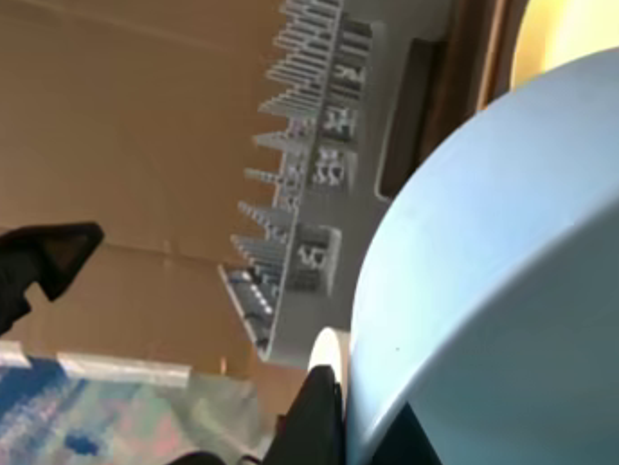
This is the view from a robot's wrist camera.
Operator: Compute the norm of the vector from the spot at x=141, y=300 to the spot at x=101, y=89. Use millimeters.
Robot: Around 378mm.
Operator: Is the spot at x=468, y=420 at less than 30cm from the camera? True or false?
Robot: True.
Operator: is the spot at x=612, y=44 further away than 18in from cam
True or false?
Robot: False.
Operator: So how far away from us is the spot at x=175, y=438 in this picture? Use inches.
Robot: Around 44.2in.
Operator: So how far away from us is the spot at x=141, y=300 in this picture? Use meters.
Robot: Around 1.075m.
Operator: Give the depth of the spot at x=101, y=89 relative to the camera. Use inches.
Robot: Around 39.9in.
